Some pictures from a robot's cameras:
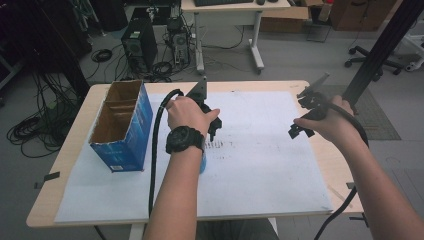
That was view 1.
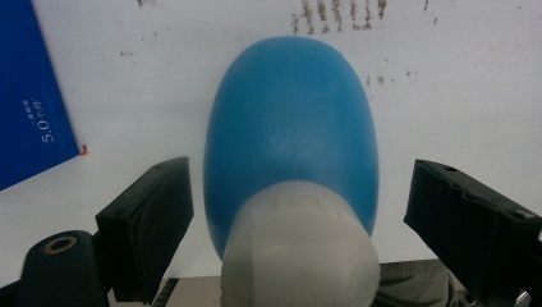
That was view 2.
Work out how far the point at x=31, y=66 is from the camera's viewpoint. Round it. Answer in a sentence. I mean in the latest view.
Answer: The point at x=31, y=66 sits about 8 in away.
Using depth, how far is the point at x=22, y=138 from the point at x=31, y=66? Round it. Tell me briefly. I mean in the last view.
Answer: Approximately 2 in.
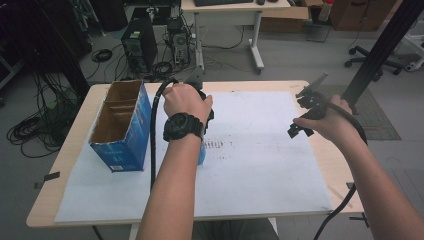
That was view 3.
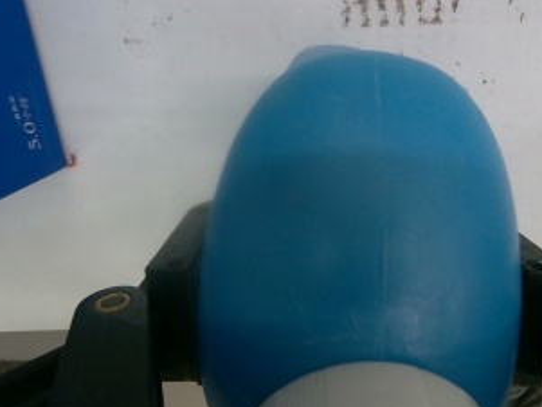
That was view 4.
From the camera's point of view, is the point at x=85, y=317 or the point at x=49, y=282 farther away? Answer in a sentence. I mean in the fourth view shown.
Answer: The point at x=49, y=282 is farther.
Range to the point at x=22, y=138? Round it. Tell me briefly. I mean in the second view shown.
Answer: 7 in.
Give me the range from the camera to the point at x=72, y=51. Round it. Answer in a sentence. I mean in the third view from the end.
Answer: The point at x=72, y=51 sits about 9 in away.
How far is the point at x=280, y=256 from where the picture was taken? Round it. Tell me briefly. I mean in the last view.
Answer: 3 in.
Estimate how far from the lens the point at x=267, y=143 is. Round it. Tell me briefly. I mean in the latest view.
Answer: Maybe 3 in.
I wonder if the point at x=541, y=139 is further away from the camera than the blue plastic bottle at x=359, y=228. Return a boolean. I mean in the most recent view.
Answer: true
